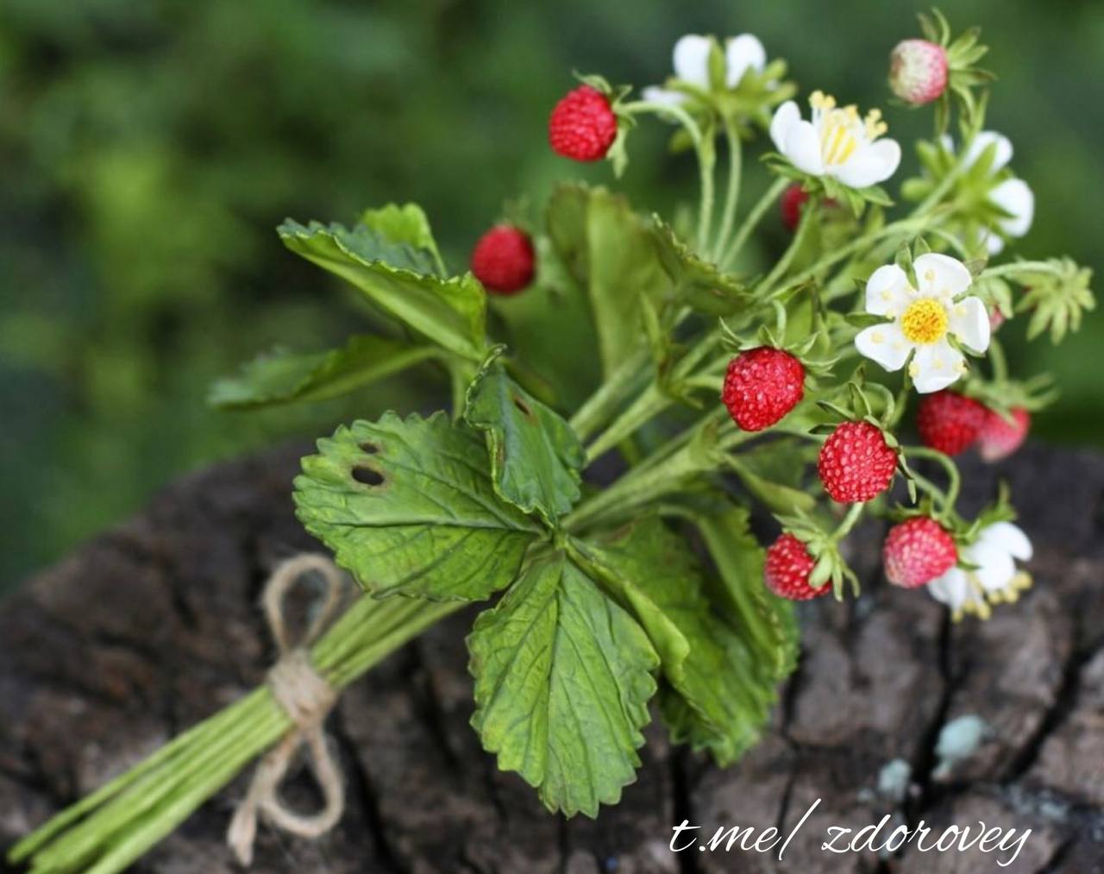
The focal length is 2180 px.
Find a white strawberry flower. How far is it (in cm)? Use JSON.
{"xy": [925, 321], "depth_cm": 26.9}
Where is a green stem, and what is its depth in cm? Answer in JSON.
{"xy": [732, 185], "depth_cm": 29.5}
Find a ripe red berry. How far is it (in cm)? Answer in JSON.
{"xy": [762, 386], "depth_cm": 26.7}
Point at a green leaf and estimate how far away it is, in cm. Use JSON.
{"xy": [563, 686], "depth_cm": 27.8}
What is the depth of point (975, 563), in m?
0.29
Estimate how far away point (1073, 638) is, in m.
0.33
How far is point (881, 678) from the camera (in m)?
0.33
